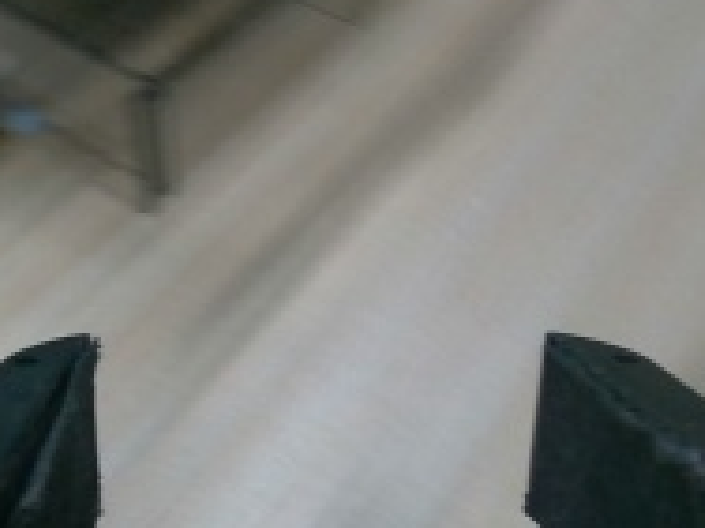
Query: Where along the depth axis is the spot at [129, 361], counting from the camera?
[1] 17 centimeters
[2] 35 centimeters
Result: 1
Query: Looking at this photo, what's the depth of the spot at [470, 477]?
[1] 32 centimeters
[2] 15 centimeters
Result: 2
Query: How much distance separates the camera from the spot at [136, 503]?
[1] 14 centimeters
[2] 25 centimeters
Result: 1
Query: Is the spot at [541, 39] at a shallower depth than the spot at [283, 443]?
[1] No
[2] Yes
Result: 1
Query: Compared with the spot at [268, 402], is the spot at [594, 54] farther from the camera?
[1] Yes
[2] No
Result: 1
